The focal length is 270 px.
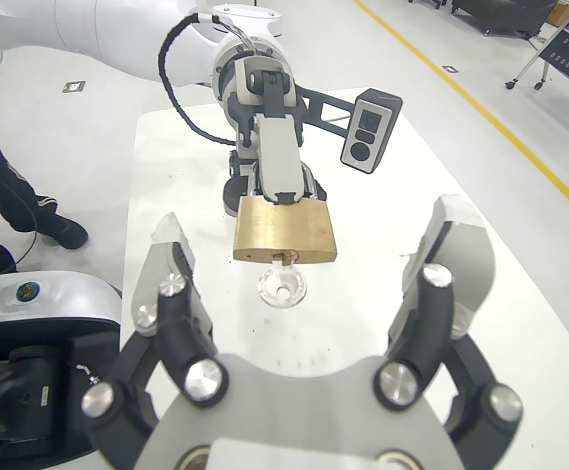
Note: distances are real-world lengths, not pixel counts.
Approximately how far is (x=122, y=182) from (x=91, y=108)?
761 millimetres

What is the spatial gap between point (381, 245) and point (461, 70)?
3.008 m

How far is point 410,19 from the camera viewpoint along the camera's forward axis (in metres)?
2.937

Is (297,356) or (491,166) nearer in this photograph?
(297,356)

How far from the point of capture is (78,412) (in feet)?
2.103

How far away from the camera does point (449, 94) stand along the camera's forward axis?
6.788 feet

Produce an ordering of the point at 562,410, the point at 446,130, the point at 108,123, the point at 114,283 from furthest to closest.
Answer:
1. the point at 446,130
2. the point at 108,123
3. the point at 114,283
4. the point at 562,410

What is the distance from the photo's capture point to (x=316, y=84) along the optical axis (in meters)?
2.003

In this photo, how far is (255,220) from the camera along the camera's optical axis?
0.123 m

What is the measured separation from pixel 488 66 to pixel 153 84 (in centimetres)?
329.0

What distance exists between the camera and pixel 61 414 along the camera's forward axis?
0.635 meters

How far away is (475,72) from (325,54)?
5.006 ft

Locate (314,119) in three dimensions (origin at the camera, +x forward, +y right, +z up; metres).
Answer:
(0.245, 0.031, 0.113)

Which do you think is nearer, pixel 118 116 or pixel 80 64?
pixel 118 116

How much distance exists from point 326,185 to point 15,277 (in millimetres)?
869

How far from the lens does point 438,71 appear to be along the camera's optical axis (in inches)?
88.79

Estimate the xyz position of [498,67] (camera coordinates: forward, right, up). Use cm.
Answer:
(242.9, 229.5, 176.7)

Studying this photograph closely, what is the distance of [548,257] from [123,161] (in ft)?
7.811

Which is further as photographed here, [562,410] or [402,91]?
[402,91]

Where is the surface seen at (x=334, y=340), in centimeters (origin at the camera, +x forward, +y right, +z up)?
(34.4, 6.5, -13.2)

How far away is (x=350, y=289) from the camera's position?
376 mm

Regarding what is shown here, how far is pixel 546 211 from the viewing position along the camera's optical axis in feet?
4.718

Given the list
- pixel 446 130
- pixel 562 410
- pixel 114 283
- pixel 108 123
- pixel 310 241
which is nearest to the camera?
pixel 310 241
